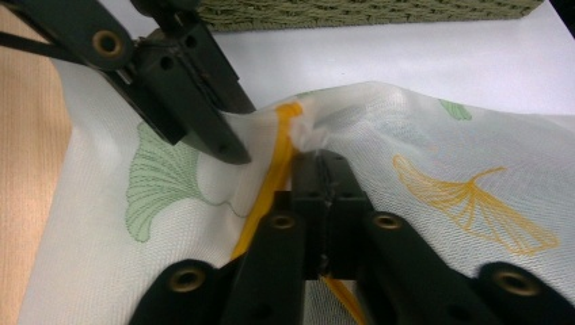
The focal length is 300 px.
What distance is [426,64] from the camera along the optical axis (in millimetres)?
258

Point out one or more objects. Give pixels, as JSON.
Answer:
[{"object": "cord", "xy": [275, 180]}]

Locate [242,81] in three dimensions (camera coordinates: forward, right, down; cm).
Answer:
(20.9, -3.1, -5.8)

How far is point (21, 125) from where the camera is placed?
0.18m

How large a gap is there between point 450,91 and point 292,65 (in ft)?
0.47

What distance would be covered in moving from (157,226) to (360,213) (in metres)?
0.11

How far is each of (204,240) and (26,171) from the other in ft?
0.41

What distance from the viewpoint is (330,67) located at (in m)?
0.23

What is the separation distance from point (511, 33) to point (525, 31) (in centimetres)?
2.2

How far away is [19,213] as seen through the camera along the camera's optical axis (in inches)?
6.48

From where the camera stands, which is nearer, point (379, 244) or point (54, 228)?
point (379, 244)

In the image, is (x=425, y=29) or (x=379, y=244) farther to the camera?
(x=425, y=29)

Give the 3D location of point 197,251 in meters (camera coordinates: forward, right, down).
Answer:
(0.132, -0.040, 0.040)

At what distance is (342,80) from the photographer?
0.754 ft

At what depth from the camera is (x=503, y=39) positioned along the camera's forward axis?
302mm

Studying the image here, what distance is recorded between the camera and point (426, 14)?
266 mm

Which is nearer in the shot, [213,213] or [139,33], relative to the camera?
[213,213]

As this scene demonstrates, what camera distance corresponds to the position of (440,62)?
263 mm
